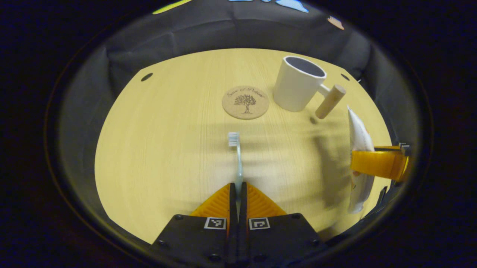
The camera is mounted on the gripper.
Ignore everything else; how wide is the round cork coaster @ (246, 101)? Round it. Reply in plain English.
For the round cork coaster @ (246, 101), the width is 3 in.
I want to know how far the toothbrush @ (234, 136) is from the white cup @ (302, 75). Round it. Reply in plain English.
The toothbrush @ (234, 136) and the white cup @ (302, 75) are 5 in apart.
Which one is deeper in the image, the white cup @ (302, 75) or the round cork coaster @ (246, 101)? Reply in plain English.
Between the round cork coaster @ (246, 101) and the white cup @ (302, 75), the greater distance from the camera belongs to the round cork coaster.
